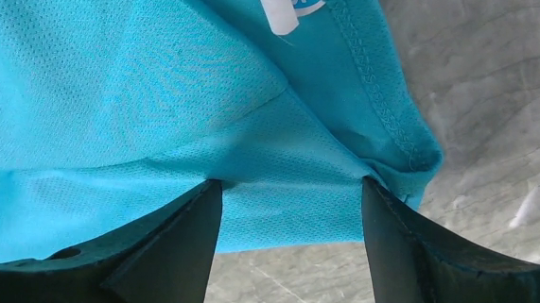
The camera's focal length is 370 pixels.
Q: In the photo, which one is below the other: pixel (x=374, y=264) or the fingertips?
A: Pixel (x=374, y=264) appears below the fingertips in the photo.
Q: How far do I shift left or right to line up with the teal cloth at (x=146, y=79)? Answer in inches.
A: It comes to 2 inches to the left.
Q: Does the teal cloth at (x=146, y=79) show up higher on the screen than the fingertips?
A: Yes.
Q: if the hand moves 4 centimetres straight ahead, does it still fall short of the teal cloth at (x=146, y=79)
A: no
